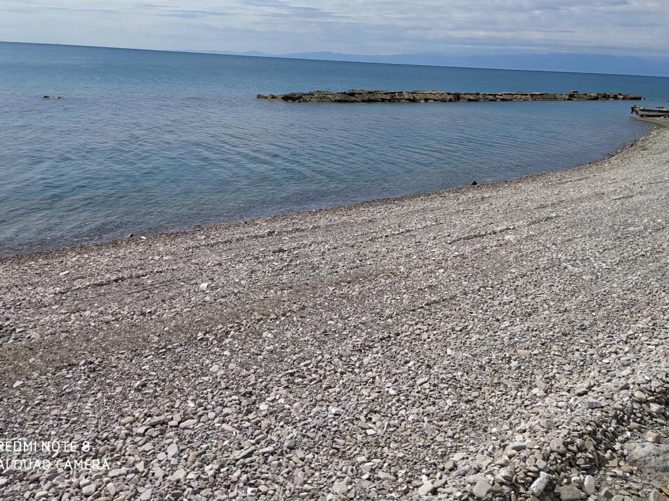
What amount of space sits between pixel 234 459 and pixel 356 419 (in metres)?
1.74

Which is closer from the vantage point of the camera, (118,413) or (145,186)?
(118,413)

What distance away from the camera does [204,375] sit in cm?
817

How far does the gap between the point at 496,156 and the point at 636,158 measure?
8.62 metres

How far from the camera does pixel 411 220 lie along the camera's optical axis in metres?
17.6

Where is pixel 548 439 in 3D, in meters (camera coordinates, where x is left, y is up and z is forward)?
(-2.72, -2.40, 6.26)

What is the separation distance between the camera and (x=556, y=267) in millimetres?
12422

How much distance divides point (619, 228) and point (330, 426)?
1287 centimetres

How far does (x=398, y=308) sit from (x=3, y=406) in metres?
7.06

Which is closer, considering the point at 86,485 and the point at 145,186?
the point at 86,485

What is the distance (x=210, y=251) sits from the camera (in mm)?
14333

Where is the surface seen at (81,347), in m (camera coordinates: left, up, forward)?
(4.63, -1.78, 9.07)

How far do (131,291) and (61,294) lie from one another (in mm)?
1558

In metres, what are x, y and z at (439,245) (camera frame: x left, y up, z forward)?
(-3.10, 0.14, 14.53)

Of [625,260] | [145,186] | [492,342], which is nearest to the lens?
[492,342]

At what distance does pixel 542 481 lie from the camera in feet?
18.5

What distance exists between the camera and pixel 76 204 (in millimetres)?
20185

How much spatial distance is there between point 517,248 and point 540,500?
934 centimetres

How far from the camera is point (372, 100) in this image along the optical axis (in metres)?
74.0

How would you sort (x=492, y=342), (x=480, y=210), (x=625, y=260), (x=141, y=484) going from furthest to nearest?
(x=480, y=210), (x=625, y=260), (x=492, y=342), (x=141, y=484)

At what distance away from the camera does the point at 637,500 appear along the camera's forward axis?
5.53 meters

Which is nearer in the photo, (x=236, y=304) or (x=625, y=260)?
(x=236, y=304)

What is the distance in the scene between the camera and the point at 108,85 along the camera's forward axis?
77.3 meters
